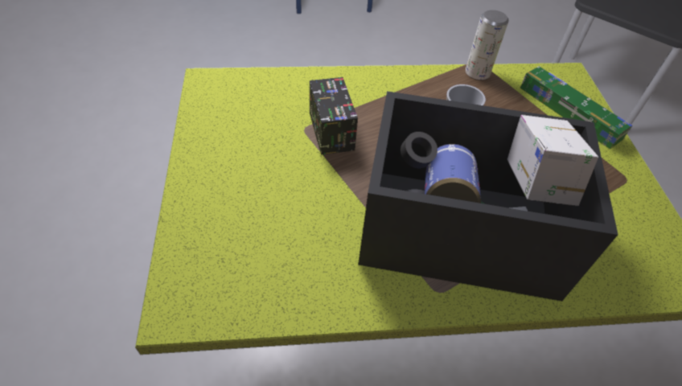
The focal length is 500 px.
> How far off is the box @ (332, 115) from whoever took this picture, in centimeters? Round it. Reply in plain English.
The box @ (332, 115) sits 83 cm from the camera.
> Between the point at (475, 283) and the point at (363, 179), which is further from where the shot was taken? Reply in plain English.
Comparing the point at (363, 179) with the point at (475, 283), the object at greater depth is the point at (363, 179).
> In terms of distance to the camera, which is greater: the point at (499, 108) or the point at (4, 83)? Reply in plain English.
Seen from the camera, of the point at (499, 108) and the point at (4, 83) the further one is the point at (4, 83).
> Let me know the depth of the point at (310, 84). Answer in centimeters. Round it. Reply in plain English.
From where the picture was taken, the point at (310, 84) is about 88 cm away.
> Find the distance between the can @ (453, 174) and the camera. Answer in centimeters. Round it. Reply in plain English.
The can @ (453, 174) sits 65 cm from the camera.
